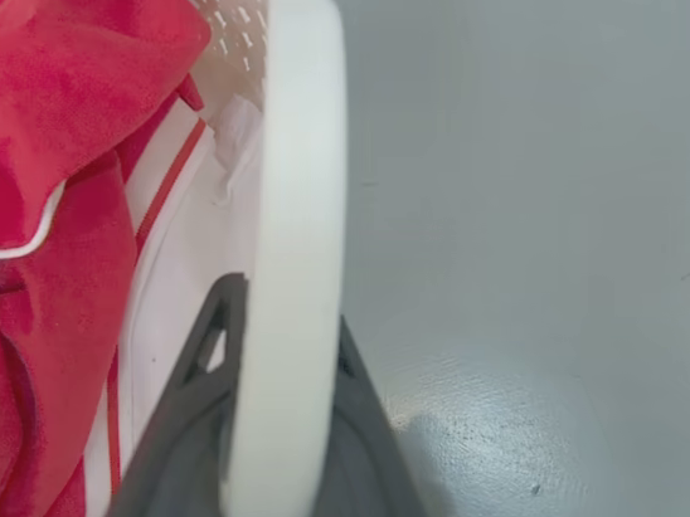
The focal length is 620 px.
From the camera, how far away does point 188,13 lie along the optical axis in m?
0.154

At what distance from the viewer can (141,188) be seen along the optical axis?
0.164 meters

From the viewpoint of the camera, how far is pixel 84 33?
0.139m

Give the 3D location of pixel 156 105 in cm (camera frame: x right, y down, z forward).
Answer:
(-4.7, -3.9, 14.9)

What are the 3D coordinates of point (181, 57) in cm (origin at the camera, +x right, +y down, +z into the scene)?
(-4.2, -5.2, 15.1)

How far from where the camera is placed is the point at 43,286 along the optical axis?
144mm

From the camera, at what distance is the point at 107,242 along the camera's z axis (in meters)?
0.156

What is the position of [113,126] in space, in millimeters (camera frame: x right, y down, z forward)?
(-56, -32, 143)

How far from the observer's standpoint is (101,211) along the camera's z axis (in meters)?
0.154

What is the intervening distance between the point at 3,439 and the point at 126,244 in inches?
2.25

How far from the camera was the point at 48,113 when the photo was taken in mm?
136

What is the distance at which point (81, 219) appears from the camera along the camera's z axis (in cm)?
15.0

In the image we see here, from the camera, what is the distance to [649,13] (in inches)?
13.51
